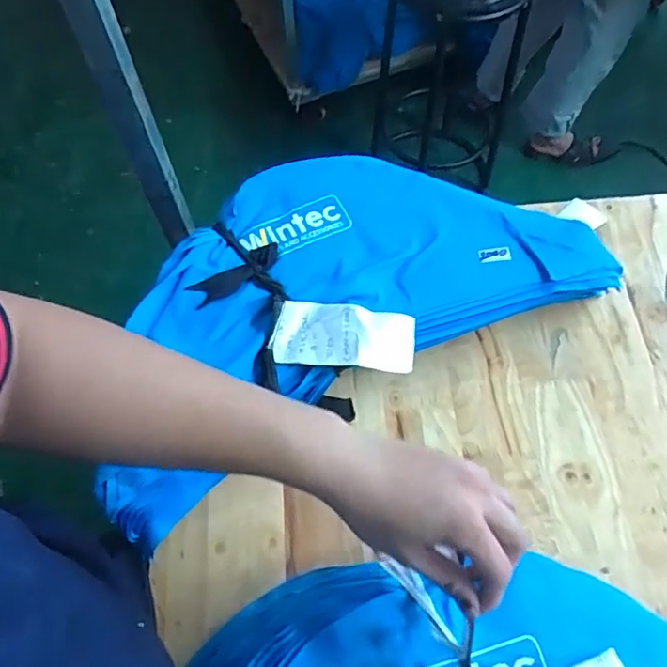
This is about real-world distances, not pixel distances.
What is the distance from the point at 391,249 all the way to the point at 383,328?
0.095 metres

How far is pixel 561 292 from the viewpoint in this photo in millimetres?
607

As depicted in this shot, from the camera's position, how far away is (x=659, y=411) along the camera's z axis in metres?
0.609

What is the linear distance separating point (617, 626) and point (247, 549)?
1.058 ft

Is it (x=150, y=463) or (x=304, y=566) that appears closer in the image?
(x=150, y=463)

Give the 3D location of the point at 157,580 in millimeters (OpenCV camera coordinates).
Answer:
(-166, 232, 543)

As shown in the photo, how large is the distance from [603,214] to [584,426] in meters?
0.290

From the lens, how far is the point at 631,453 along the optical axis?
0.587m

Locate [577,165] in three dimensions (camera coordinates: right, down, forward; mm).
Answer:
(768, -528, 1817)

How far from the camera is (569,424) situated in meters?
0.607

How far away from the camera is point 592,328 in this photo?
653mm

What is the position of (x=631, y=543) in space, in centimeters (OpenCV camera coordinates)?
(28.5, 20.1, 55.2)

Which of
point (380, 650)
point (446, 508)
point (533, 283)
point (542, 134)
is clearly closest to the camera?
point (446, 508)

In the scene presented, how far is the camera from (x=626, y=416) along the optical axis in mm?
607

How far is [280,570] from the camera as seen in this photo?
54.1 cm

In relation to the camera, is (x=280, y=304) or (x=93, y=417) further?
(x=280, y=304)

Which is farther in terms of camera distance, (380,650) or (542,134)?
(542,134)

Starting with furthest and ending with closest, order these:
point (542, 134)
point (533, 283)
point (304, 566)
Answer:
point (542, 134) → point (533, 283) → point (304, 566)

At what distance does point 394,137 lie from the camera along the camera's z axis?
205.5 cm

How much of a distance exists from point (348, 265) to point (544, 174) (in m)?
1.490

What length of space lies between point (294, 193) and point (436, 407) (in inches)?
11.07

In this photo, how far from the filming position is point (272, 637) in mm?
450

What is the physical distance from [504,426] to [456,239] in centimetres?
20.5
